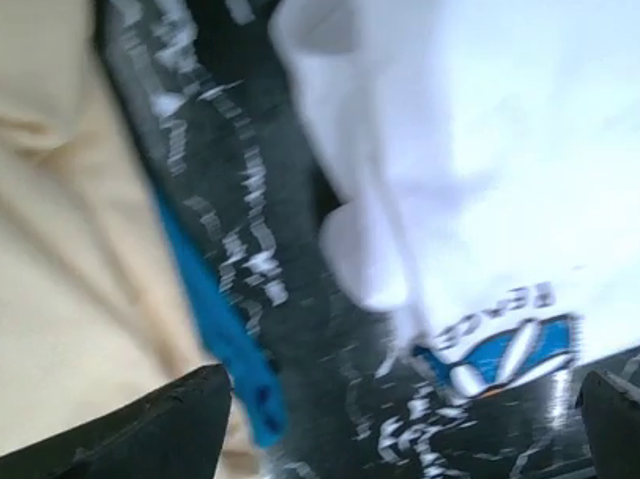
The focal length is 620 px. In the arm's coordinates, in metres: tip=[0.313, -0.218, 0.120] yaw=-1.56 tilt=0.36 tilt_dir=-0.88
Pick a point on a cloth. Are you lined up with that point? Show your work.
Cloth: at (634, 126)
Going straight down, the gripper lands at: (340, 212)
Error right in the picture ≈ 0.096 m
Error up in the picture ≈ 0.030 m
Picture right, in the arm's axes = (cos(yaw), sin(yaw)) = (cos(-1.56), sin(-1.56)) = (0.011, -1.000)
Picture up, in the arm's axes = (-sin(yaw), cos(yaw)) = (1.000, 0.011)
Move = error right * picture right + error up * picture up = 0.096 * (0.011, -1.000) + 0.030 * (1.000, 0.011) = (0.031, -0.096) m
New position = tip + move = (0.313, -0.218) + (0.031, -0.096) = (0.344, -0.314) m
Length of the move = sqrt(0.031^2 + (-0.096)^2) = 0.101 m
Lined up (within 0.02 m)? 0.101 >= 0.02, so no
